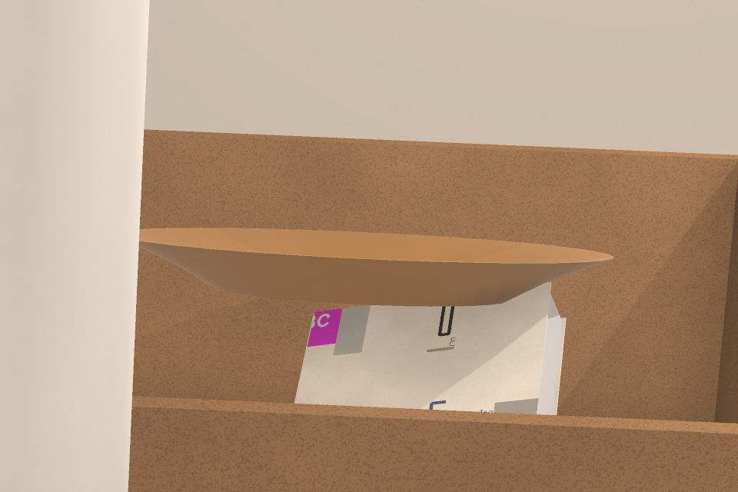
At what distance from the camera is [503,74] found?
14.584 ft

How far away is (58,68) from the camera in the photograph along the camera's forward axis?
1.529ft

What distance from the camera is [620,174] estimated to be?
3.387 feet

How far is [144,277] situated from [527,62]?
3439 mm

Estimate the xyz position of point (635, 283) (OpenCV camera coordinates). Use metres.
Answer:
(0.144, 0.020, 1.050)

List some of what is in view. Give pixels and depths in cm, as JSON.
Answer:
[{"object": "plate", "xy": [364, 272], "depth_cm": 81.0}]

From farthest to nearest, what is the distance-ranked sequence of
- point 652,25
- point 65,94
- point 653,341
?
point 652,25 → point 653,341 → point 65,94

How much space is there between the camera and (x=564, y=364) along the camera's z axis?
1.064 m

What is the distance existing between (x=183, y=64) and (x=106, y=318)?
405.3 cm

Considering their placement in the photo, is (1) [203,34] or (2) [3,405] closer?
(2) [3,405]

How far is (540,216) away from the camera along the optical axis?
1.040 meters

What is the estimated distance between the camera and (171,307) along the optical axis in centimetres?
106.1

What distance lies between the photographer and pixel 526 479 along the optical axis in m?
0.662

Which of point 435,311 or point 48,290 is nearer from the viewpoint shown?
point 48,290

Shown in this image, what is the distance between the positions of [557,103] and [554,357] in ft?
11.852

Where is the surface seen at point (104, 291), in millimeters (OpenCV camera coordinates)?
(-66, 11, 483)

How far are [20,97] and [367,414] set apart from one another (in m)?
0.233

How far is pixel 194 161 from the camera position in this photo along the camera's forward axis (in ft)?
3.402
